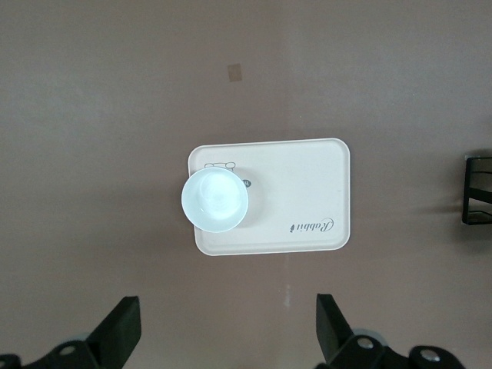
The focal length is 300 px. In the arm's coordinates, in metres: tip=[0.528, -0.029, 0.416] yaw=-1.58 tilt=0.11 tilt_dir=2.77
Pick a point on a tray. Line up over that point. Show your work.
Tray: pixel (308, 177)
Spot straight below the gripper: (251, 177)
Error right in the image: about 0.109 m
Error up in the image: about -0.001 m
Image right, in the arm's axes = (cos(yaw), sin(yaw)) = (cos(-1.58), sin(-1.58)) = (-0.009, -1.000)
Image up, in the arm's axes = (-sin(yaw), cos(yaw)) = (1.000, -0.009)
Move = error right * image right + error up * image up = 0.109 * (-0.009, -1.000) + (-0.001) * (1.000, -0.009) = (-0.002, -0.109) m
New position = tip + move = (0.528, -0.029) + (-0.002, -0.109) = (0.526, -0.138) m
Distance to move = sqrt((-0.002)^2 + (-0.109)^2) = 0.109 m
Already lined up (within 0.02 m)? 0.109 >= 0.02, so no
